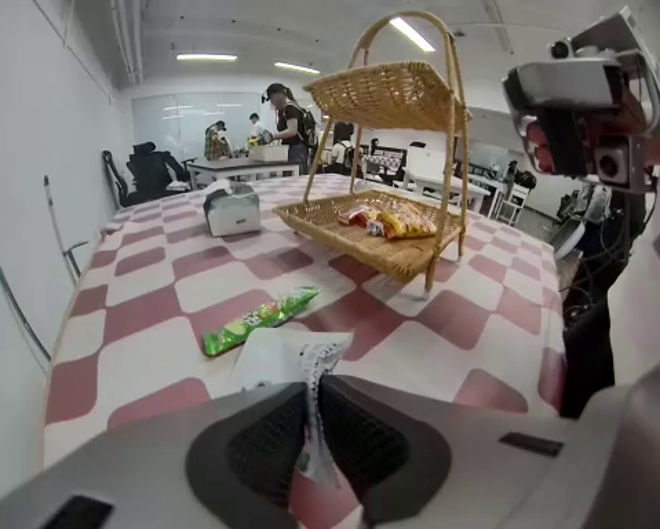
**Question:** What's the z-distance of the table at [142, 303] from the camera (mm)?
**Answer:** Approximately 173 mm

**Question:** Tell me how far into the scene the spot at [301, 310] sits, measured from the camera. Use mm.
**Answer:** Approximately 197 mm

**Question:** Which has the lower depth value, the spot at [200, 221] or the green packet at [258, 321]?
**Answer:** The green packet at [258, 321]

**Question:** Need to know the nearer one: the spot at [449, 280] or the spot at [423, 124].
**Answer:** The spot at [423, 124]

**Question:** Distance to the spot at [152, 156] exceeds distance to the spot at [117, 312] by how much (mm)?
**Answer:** Approximately 1905 mm

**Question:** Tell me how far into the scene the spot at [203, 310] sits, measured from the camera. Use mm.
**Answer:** Approximately 180 mm

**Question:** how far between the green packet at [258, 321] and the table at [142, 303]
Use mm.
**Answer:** Approximately 148 mm

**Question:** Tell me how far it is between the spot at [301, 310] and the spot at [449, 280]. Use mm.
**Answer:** Approximately 205 mm

